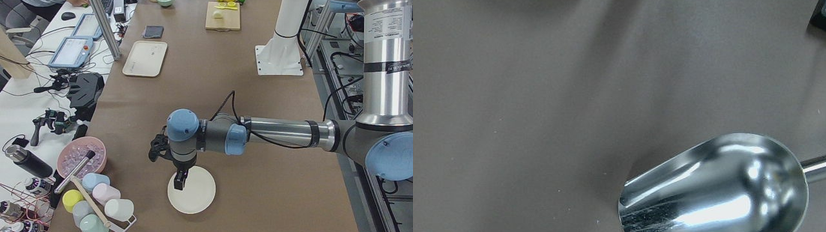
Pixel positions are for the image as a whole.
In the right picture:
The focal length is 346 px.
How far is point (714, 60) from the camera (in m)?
0.310
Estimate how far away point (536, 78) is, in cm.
30.8
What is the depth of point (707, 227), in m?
0.282
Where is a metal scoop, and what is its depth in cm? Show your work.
Pixel: (713, 200)
Edge pixels: (618, 204), (808, 189)
Size in pixels = √((808 − 618)² + (204 − 189)²) = 191 px
Physical size ≈ 14.9 cm
Distance from the camera = focal length × physical size / size in pixels = 346 × 14.9 / 191 = 27.0 cm
